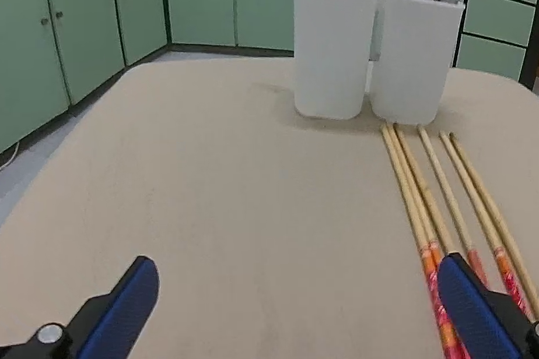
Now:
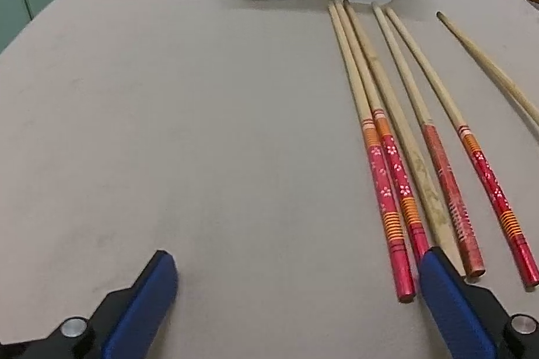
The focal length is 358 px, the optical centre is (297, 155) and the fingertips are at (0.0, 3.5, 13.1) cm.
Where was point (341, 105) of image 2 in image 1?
[398, 234]
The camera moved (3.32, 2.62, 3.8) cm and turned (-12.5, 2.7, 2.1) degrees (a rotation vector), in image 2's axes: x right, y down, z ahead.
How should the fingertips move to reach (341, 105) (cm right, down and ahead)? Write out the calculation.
Match in image 1: (398, 234)
Lens distortion: too large to triangulate
Estimated depth ≈ 19.0 cm
Right of the camera = (x − centre x) × depth ÷ focal length = (341 − 297) × 19.0 ÷ 358 = 2.3 cm
Down from the camera = (y − centre y) × depth ÷ focal length = (105 − 155) × 19.0 ÷ 358 = -2.7 cm
Offset = (right, down, depth) − fingertips = (2.3, -2.7, 19.0) − (0.0, 3.5, 13.1) = (2.3, -6.2, 5.9) cm
Between the fingers? no
